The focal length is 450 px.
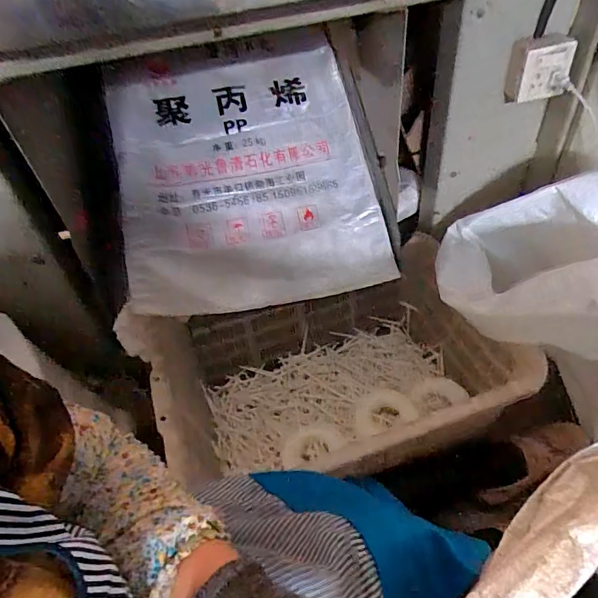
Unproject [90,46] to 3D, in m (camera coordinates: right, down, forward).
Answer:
(-0.266, -0.322, 0.570)

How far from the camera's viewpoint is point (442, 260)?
90.5 centimetres

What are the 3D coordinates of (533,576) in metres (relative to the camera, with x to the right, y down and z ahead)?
(0.173, 0.204, 0.329)

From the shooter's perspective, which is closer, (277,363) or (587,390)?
(587,390)

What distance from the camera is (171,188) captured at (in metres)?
1.001

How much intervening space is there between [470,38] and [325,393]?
2.490ft

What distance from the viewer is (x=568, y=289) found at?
0.670 metres

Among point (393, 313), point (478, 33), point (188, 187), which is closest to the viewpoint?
point (478, 33)

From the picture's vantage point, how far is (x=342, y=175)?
3.377ft

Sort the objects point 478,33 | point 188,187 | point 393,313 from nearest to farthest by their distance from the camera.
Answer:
point 478,33 < point 188,187 < point 393,313

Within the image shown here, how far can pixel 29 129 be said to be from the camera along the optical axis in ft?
2.364

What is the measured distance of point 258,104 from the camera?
1083 mm

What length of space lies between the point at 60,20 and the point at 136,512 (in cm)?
56.1

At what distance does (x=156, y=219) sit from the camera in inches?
40.18

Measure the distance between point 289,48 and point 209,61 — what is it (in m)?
0.188

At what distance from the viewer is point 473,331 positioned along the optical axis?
84.8 centimetres

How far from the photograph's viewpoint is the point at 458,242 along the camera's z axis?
2.997ft

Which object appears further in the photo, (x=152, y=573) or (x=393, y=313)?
(x=393, y=313)

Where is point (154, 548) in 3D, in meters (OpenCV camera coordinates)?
(-0.099, 0.171, 0.306)

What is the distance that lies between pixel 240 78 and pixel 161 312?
59.2 centimetres

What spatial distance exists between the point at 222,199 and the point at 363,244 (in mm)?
336

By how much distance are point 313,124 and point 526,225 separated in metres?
0.531
